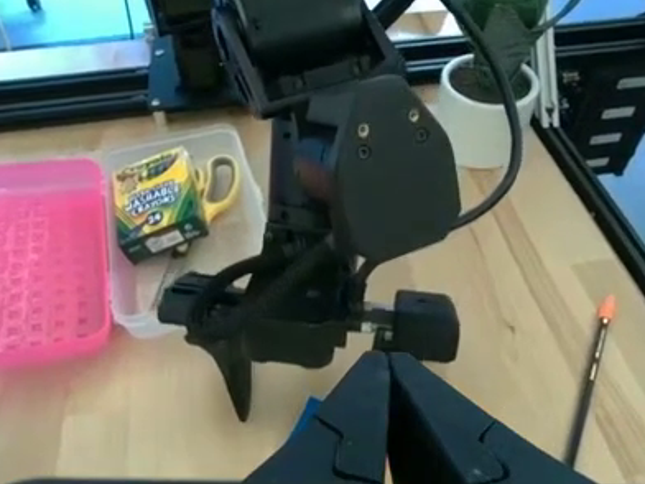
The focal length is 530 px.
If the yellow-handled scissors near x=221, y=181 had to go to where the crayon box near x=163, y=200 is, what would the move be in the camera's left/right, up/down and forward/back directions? left 3.5 cm, down 3.0 cm, back 7.1 cm
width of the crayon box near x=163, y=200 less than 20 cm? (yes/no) yes
